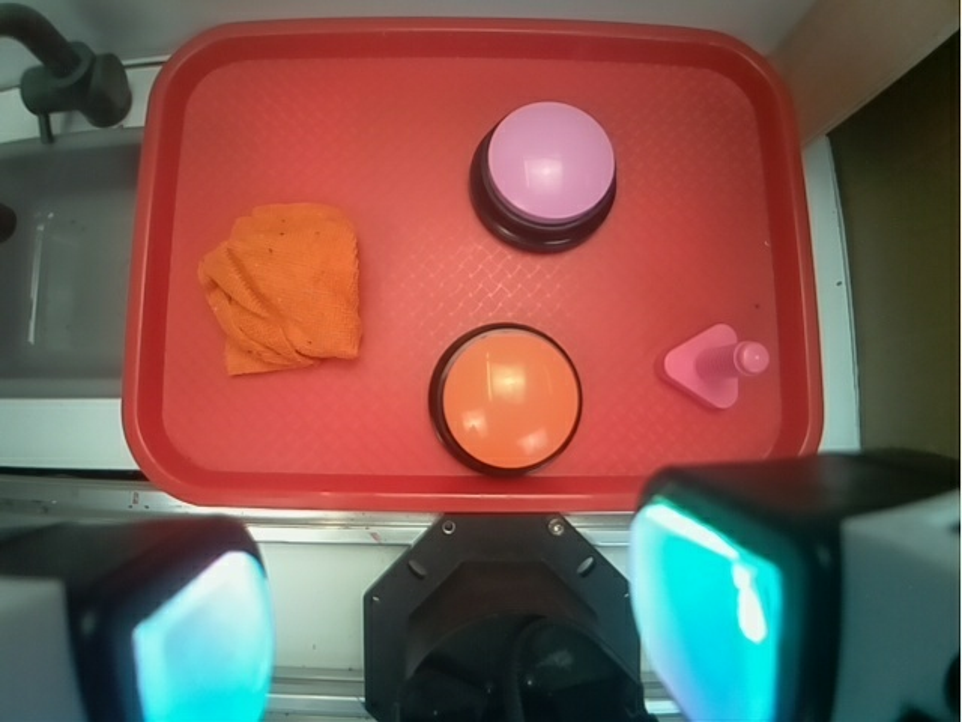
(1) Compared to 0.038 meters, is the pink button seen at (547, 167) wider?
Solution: Yes.
